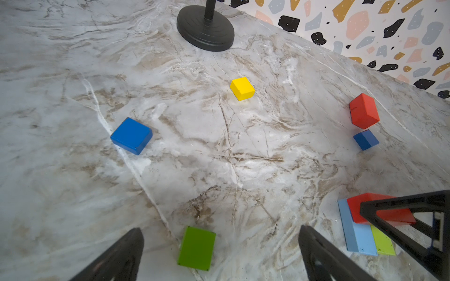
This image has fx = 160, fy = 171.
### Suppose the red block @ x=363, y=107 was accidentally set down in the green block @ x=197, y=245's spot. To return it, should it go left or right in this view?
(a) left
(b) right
(b)

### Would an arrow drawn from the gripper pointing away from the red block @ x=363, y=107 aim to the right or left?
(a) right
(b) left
(b)

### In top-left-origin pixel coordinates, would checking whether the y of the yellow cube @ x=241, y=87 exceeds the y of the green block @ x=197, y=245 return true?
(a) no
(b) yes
(a)

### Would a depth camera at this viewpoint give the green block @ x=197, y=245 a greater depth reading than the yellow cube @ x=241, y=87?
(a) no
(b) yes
(a)

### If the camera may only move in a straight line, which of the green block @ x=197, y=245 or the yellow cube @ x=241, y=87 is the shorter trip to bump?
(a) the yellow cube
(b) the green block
(b)

